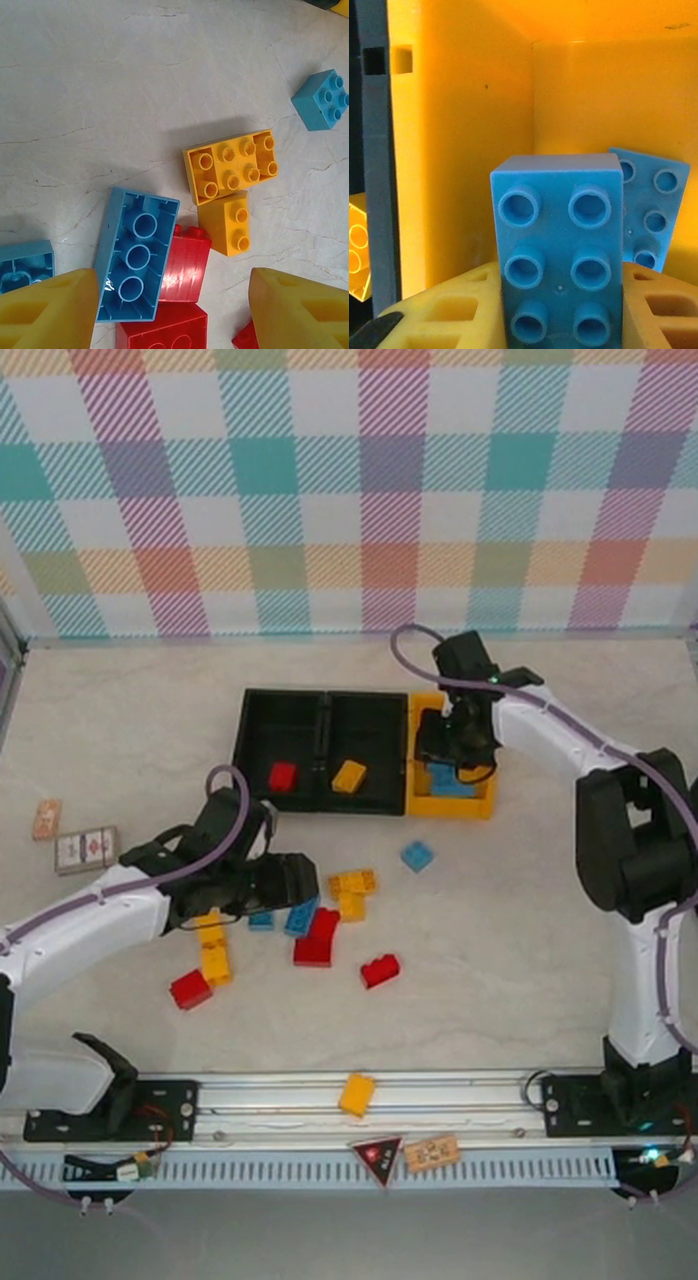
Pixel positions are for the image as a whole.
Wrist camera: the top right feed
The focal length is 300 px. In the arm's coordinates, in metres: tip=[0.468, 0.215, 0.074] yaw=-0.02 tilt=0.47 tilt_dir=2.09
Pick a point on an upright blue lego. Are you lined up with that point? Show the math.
Upright blue lego: at (558, 250)
Going straight down, the gripper lands at: (562, 280)
Gap right in the picture ≈ 0.004 m
Gap up in the picture ≈ 0.016 m
Picture right, in the arm's axes = (cos(yaw), sin(yaw)) = (cos(-0.02), sin(-0.02)) = (1.000, -0.020)
Picture up, in the arm's axes = (-sin(yaw), cos(yaw)) = (0.020, 1.000)
Move = gap right · picture right + gap up · picture up = 0.004 · (1.000, -0.020) + 0.016 · (0.020, 1.000) = (0.004, 0.016) m
Goal = tip + move = (0.468, 0.215) + (0.004, 0.016) = (0.472, 0.231) m
Distance to move = √(0.004² + 0.016²) = 0.016 m
Lined up (within 0.02 m)? 0.016 < 0.02, so yes
